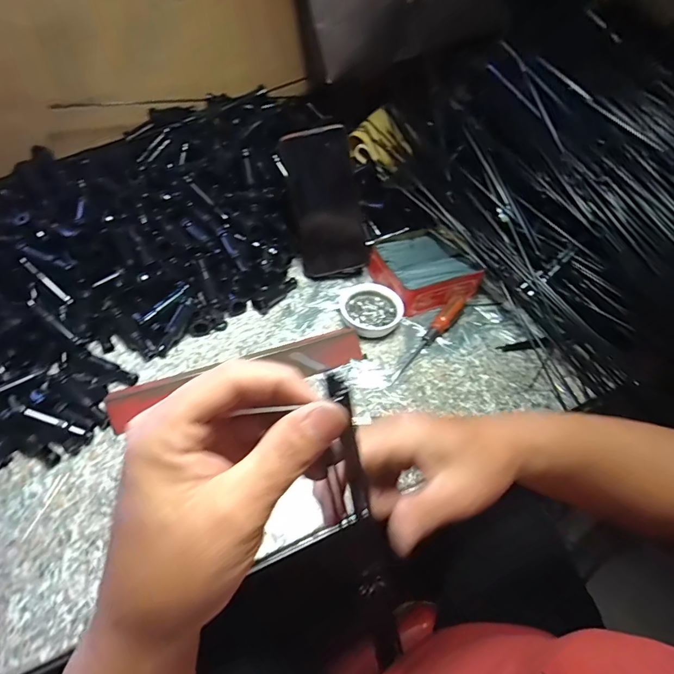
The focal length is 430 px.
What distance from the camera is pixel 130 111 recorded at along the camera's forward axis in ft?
2.04

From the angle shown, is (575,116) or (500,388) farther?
(575,116)

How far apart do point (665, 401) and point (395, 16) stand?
0.61 m

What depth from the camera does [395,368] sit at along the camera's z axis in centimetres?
49.0

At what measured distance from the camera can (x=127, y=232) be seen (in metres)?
0.51

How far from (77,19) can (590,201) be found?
2.206 feet

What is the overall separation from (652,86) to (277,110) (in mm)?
513

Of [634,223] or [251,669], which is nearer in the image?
[251,669]

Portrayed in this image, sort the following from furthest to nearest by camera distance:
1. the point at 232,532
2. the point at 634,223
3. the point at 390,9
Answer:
the point at 390,9 → the point at 634,223 → the point at 232,532

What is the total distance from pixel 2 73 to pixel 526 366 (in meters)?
0.77

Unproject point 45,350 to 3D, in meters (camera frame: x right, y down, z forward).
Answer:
(-0.294, 0.013, 0.435)

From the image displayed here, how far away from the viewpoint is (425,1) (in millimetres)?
577

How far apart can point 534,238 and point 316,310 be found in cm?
28.8

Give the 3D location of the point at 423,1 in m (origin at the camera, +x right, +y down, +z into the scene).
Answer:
(0.116, -0.448, 0.576)

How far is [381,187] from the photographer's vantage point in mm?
608

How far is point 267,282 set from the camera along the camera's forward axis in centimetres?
55.0

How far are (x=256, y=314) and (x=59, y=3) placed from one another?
45.7 cm

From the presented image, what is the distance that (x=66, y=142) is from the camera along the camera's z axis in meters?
0.61

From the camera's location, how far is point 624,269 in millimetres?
489

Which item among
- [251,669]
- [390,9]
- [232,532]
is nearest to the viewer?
[232,532]

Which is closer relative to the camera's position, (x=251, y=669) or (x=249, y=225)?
(x=251, y=669)

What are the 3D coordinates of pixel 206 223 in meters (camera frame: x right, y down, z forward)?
(-0.162, -0.141, 0.535)

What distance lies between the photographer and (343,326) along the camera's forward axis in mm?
528
